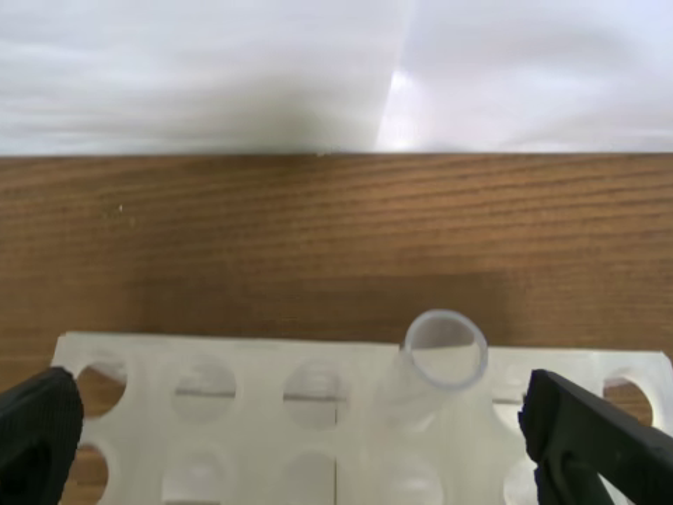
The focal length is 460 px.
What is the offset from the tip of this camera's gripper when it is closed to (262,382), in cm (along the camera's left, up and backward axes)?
(1.4, -0.8, -3.4)

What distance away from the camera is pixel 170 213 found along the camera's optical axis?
0.835 ft

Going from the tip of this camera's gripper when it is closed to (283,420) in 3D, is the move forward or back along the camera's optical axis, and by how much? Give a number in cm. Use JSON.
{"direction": "forward", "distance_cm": 3.1}

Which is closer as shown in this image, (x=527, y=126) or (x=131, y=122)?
(x=131, y=122)

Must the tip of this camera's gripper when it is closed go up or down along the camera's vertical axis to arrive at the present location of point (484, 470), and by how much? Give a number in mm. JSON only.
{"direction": "down", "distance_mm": 30}

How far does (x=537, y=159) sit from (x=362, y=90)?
12.4 centimetres

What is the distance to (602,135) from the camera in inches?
11.07

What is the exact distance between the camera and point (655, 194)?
28.4 centimetres

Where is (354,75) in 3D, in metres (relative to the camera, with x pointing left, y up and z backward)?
(-0.008, 0.088, -0.229)

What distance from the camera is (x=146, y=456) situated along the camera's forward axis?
0.398ft

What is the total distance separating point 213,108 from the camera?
0.243 m

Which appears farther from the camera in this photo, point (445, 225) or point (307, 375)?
point (445, 225)

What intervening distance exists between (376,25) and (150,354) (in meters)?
0.167

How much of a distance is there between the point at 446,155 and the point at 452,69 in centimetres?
6.5

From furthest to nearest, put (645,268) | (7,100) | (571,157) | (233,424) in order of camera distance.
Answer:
(571,157) > (645,268) > (7,100) > (233,424)

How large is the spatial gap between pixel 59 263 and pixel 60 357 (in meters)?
0.131

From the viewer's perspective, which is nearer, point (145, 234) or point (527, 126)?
point (145, 234)

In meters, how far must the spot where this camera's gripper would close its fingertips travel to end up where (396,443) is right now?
0.046

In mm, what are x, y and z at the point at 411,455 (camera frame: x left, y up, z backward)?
(-21, -56, -128)

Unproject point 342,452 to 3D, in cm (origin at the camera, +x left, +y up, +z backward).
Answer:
(-0.2, -5.6, -12.7)

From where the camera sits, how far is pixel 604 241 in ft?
0.876

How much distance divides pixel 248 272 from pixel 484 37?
0.525 ft

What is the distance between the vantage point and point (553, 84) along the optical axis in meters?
0.244

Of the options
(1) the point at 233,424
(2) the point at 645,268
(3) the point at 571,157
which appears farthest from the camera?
(3) the point at 571,157

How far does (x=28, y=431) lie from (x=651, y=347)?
269 mm

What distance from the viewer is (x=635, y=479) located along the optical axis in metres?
0.065

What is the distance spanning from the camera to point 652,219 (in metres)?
0.275
